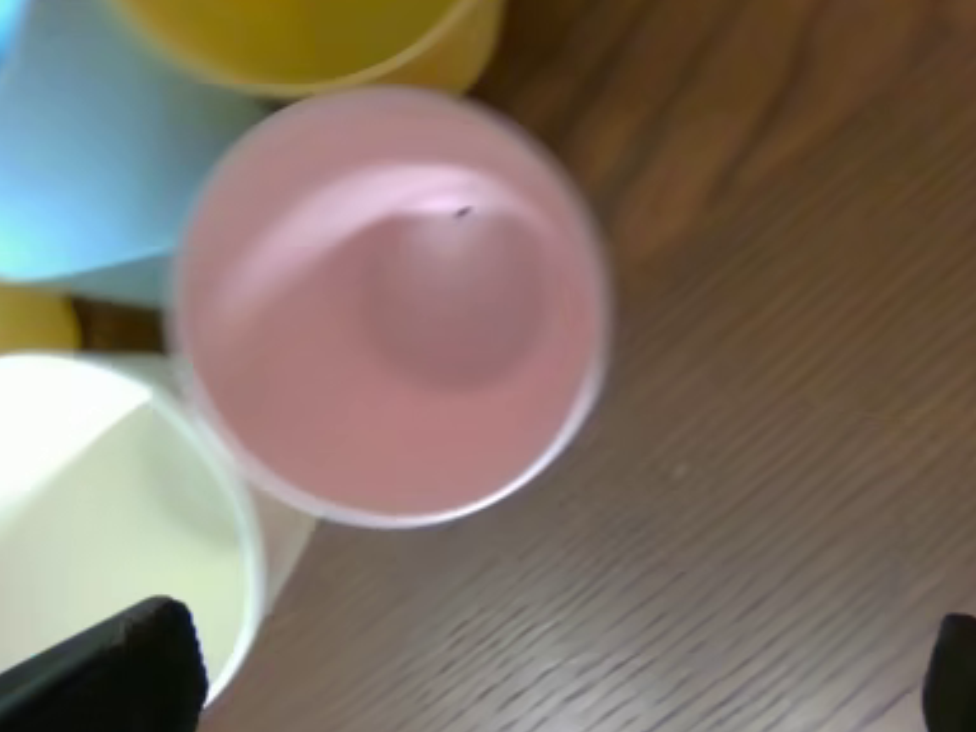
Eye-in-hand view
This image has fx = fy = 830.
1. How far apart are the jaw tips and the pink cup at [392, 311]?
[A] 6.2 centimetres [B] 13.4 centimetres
[B]
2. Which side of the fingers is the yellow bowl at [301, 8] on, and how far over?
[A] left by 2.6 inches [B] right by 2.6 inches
[A]
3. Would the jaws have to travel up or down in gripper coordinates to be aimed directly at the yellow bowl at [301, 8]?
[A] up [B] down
[A]
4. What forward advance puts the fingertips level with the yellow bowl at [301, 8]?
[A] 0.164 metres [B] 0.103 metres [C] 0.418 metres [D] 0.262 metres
[A]
